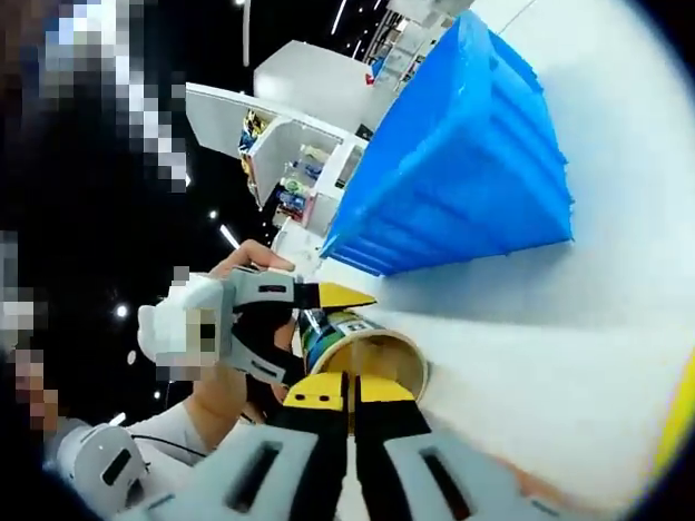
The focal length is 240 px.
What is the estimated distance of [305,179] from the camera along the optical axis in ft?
4.877

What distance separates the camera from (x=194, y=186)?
2913 millimetres

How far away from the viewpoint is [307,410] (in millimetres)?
71

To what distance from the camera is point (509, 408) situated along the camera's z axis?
7.6 centimetres

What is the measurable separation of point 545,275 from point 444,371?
3.46 inches

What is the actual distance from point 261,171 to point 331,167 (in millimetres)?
441

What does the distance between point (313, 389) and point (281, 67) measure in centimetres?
345.4

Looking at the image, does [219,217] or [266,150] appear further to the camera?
[219,217]

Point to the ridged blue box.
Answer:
(468, 158)

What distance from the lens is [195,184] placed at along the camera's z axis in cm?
292.1

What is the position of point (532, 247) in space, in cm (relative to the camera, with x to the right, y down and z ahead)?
(10.5, -0.7, 10.3)

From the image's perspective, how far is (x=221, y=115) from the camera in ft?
3.752

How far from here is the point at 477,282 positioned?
141 mm

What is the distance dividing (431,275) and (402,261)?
30mm

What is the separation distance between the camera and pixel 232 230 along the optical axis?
4895 millimetres

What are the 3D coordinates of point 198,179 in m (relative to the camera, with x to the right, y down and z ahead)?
(-2.305, -1.233, 2.942)

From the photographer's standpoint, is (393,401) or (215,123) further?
(215,123)

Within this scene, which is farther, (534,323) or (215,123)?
(215,123)
